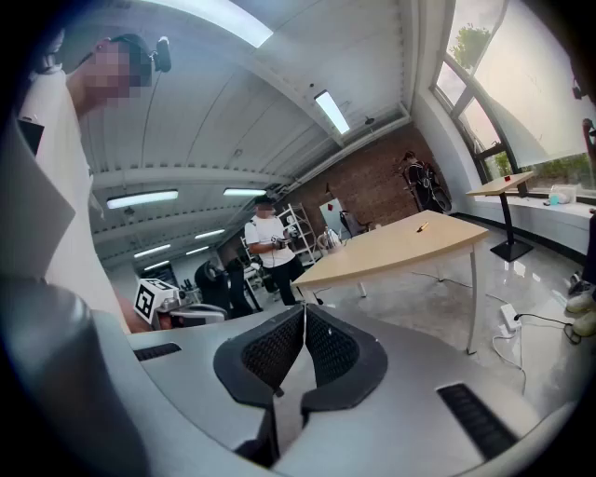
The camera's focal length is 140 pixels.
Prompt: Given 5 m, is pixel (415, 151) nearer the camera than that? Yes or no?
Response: Yes

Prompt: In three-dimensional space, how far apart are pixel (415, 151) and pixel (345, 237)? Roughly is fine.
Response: 2.4 m

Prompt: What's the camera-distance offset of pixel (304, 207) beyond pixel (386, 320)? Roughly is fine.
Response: 3.0 m

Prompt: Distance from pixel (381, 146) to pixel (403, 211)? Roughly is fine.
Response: 1.5 m

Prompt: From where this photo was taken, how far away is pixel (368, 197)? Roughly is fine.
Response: 3.0 m

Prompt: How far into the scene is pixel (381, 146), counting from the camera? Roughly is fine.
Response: 2.5 m

